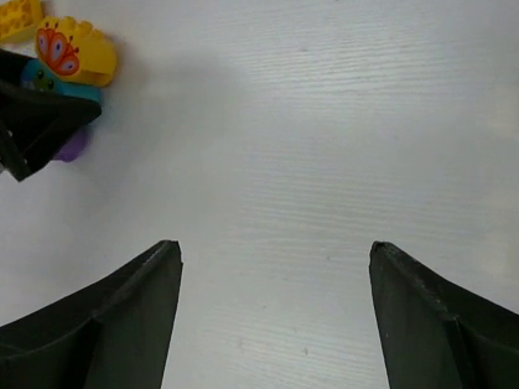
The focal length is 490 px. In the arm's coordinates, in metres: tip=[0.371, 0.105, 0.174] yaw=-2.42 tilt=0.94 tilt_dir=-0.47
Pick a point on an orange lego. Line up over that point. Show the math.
Orange lego: at (74, 48)
Spot straight below the gripper: (402, 213)
Offset right in the image ≈ -0.234 m
Offset up in the image ≈ 0.121 m
Image right, in the arm's axes = (cos(yaw), sin(yaw)) = (cos(-2.42), sin(-2.42)) = (-0.751, -0.661)
Image up, in the arm's axes = (-sin(yaw), cos(yaw)) = (0.661, -0.751)
Move = offset right × image right + offset up × image up = -0.234 × (-0.751, -0.661) + 0.121 × (0.661, -0.751) = (0.256, 0.064) m
Goal = tip + move = (0.371, 0.105) + (0.256, 0.064) = (0.627, 0.169) m
Distance to move = √(0.256² + 0.064²) = 0.264 m
Lined up before the move (within 0.02 m)? 0.264 ≥ 0.02, so no
